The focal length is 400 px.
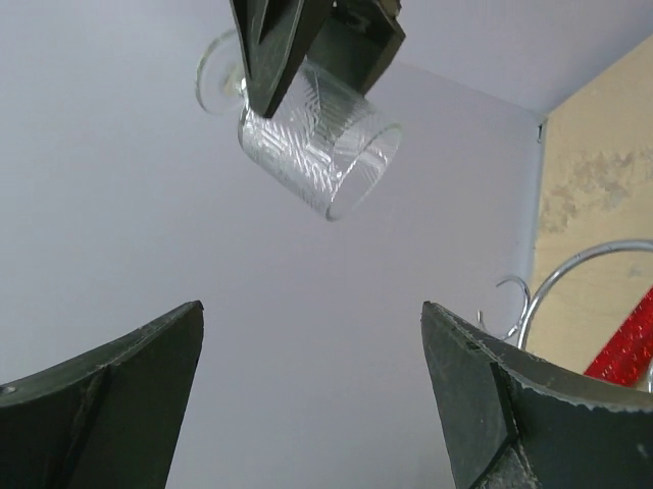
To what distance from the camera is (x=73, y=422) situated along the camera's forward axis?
0.238ft

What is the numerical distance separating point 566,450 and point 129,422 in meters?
0.09

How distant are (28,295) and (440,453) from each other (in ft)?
1.98

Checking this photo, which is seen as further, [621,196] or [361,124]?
[621,196]

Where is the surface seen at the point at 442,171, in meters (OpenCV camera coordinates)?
(0.191, -0.133, 0.695)

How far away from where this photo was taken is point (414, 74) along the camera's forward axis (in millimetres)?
733

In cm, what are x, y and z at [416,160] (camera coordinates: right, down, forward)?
(14.5, -15.2, 69.1)

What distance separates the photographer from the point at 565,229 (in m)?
0.58

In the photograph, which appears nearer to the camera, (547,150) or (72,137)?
(72,137)

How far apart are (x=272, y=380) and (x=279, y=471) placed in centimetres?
12.0

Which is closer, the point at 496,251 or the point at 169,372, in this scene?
the point at 169,372

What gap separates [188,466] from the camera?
0.52m

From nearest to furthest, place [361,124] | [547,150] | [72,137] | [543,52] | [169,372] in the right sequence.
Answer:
[169,372] < [361,124] < [72,137] < [543,52] < [547,150]

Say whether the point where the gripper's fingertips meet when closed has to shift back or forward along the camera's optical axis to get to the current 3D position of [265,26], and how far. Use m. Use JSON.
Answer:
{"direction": "forward", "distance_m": 0.043}

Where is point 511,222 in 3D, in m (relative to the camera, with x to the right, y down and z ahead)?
(0.313, -0.044, 0.695)

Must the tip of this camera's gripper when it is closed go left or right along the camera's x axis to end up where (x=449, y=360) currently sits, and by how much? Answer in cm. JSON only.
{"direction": "right", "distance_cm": 4.2}

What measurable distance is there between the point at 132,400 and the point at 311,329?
19.87 inches

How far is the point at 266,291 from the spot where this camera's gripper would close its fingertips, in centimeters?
45.2

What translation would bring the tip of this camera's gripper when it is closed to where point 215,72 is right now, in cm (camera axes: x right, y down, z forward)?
(-5.8, -12.3, 7.5)

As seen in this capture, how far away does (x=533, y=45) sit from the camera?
0.63m

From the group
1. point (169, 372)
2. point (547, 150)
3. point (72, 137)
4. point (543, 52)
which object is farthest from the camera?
point (547, 150)

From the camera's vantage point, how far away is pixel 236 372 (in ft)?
1.83

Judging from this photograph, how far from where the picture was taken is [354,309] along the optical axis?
0.61m

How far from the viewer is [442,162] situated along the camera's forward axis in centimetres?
70.0

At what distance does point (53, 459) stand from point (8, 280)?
1.869 feet

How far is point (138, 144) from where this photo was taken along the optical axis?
22.56 inches

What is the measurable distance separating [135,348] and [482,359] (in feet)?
0.28
